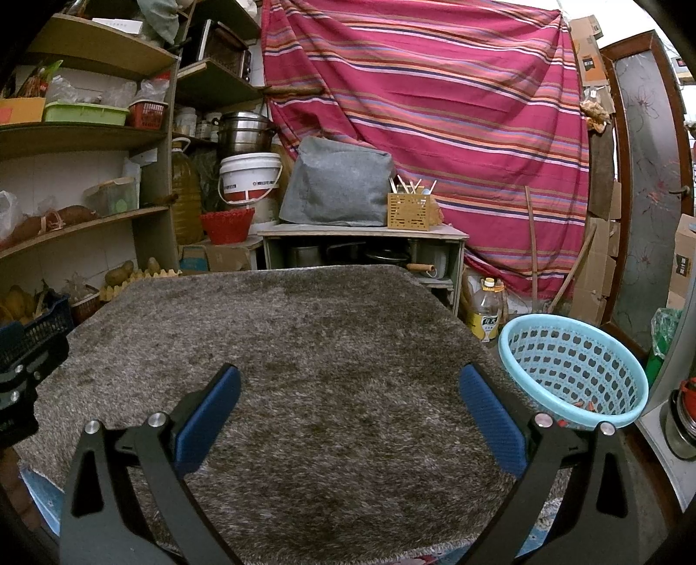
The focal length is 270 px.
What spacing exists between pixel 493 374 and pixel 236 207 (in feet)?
3.83

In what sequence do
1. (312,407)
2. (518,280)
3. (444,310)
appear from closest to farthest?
(312,407) → (444,310) → (518,280)

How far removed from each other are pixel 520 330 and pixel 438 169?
1.05 metres

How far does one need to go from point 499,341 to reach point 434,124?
1.20 m

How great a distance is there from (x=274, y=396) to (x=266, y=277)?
15.08 inches

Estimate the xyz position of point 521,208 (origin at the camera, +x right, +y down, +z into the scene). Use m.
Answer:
(0.932, -0.416, 1.192)

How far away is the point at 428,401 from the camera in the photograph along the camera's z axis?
0.23m

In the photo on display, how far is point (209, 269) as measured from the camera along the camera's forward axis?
2.978 feet

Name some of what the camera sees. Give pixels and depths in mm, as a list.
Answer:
- shaggy grey rug [305,348]: 328 mm
- striped curtain [435,109]: 1069 mm
- blue basket [572,370]: 332 mm

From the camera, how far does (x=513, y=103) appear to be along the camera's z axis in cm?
97.7

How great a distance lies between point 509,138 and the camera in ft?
3.52

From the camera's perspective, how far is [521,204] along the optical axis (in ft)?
3.89

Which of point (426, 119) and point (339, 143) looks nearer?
point (339, 143)

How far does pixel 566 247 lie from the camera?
47.79 inches

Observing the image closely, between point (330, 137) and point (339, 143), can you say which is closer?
point (339, 143)

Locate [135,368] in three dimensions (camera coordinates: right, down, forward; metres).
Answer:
(-0.284, 0.110, 0.259)

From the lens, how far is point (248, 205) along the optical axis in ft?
3.61

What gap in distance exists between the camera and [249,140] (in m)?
1.04
